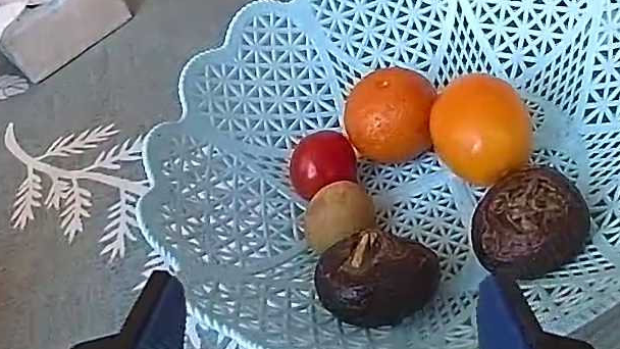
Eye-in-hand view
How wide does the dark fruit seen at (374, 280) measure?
Maybe 37 mm.
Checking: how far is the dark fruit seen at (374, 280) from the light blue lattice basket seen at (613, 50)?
I get 136 mm.
